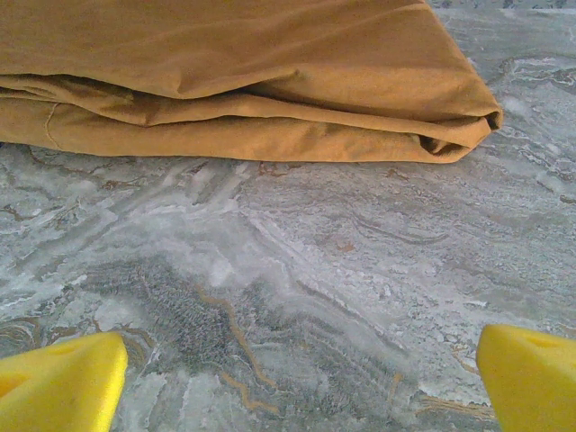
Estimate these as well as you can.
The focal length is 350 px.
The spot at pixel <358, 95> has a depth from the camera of 198 mm.
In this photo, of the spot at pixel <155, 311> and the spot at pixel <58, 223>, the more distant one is the spot at pixel <58, 223>.
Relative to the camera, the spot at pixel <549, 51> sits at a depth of 297 mm.
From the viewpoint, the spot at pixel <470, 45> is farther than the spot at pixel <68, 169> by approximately 78 mm.
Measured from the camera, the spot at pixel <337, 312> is 164 mm away.
